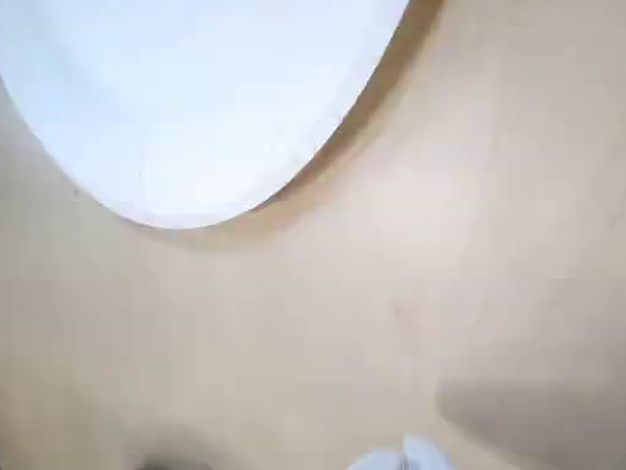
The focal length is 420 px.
Camera distance of the plate @ (189, 70)? (Unit: m) Tell me briefly.
Answer:
Depth: 0.111 m.
Camera distance of the spot at pixel (188, 162)? (Unit: m) Tell me briefly.
Answer:
Depth: 0.113 m.
Camera distance of the spot at pixel (365, 160)? (Unit: m) Tell me briefly.
Answer:
Depth: 0.088 m.
Camera distance of the spot at pixel (402, 298)? (Unit: m) Tell me briefly.
Answer:
Depth: 0.090 m.
Camera distance of the spot at pixel (344, 256)? (Unit: m) Tell me briefly.
Answer:
Depth: 0.096 m.
Camera distance of the spot at pixel (195, 139)? (Unit: m) Tell me briefly.
Answer:
Depth: 0.111 m.
Hey, which is nearer the camera, the spot at pixel (207, 97) or the spot at pixel (219, 380)? Tell me briefly.
Answer:
The spot at pixel (207, 97), it seems.
